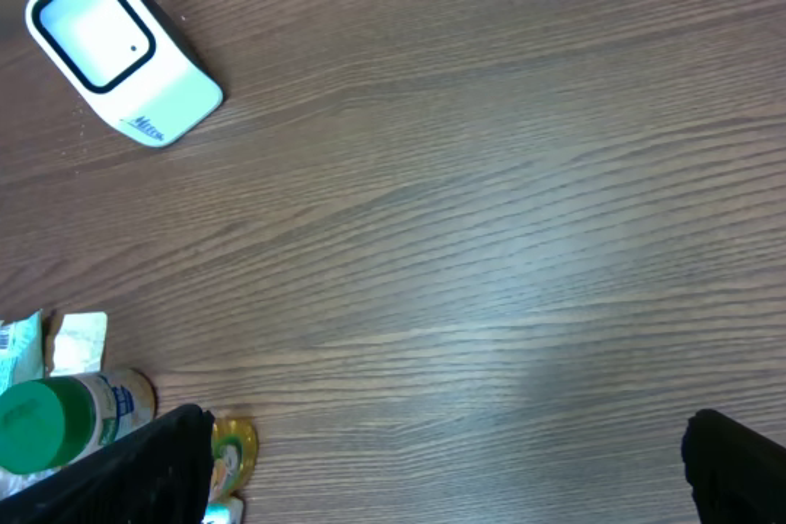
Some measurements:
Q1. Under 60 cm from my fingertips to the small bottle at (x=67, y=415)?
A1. Yep.

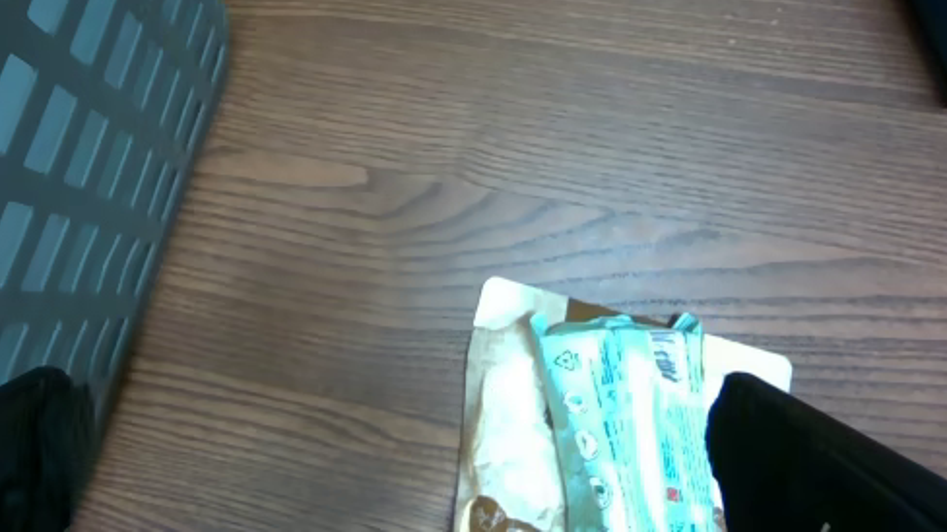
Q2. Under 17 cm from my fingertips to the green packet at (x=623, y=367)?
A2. Nope.

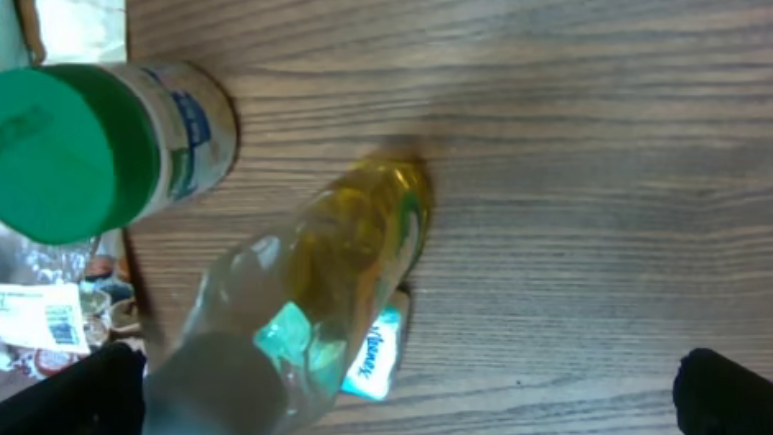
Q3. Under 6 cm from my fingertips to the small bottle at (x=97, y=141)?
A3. Nope.

